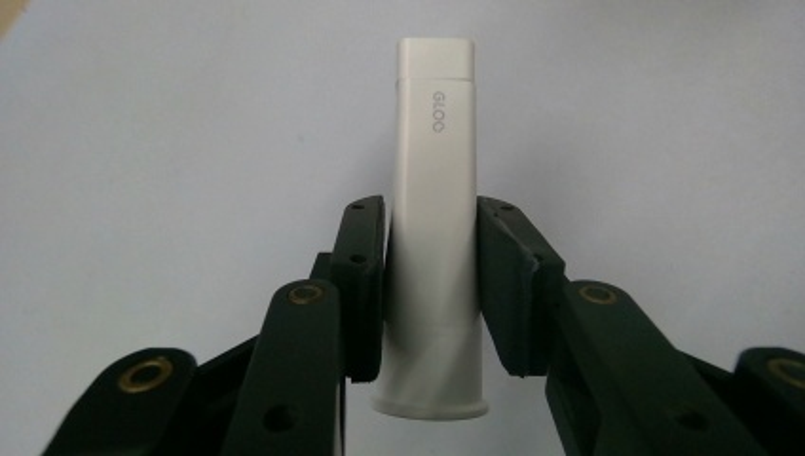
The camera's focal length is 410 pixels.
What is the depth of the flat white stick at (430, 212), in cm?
8.4
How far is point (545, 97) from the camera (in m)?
0.162
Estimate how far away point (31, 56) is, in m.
0.253
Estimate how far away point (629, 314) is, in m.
0.064
